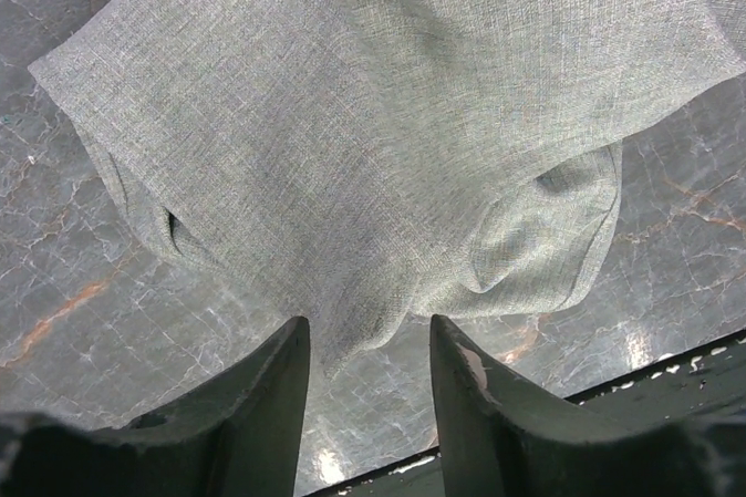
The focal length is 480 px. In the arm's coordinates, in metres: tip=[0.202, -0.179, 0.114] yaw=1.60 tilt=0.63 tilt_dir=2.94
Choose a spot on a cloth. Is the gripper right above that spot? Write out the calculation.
Cloth: at (354, 149)
Where the gripper would land: (343, 268)
Offset right in the picture ≈ 0.007 m
Offset up in the picture ≈ 0.052 m
Picture right, in the arm's axes = (cos(yaw), sin(yaw)) = (cos(1.60), sin(1.60)) = (-0.029, 1.000)
Picture up, in the arm's axes = (-sin(yaw), cos(yaw)) = (-1.000, -0.029)
Move = offset right × picture right + offset up × picture up = 0.007 × (-0.029, 1.000) + 0.052 × (-1.000, -0.029) = (-0.052, 0.005) m
Goal = tip + move = (0.202, -0.179) + (-0.052, 0.005) = (0.150, -0.174) m
Length of the move = √((-0.052)² + 0.005²) = 0.052 m
Lined up (within 0.02 m)? 0.052 ≥ 0.02, so no
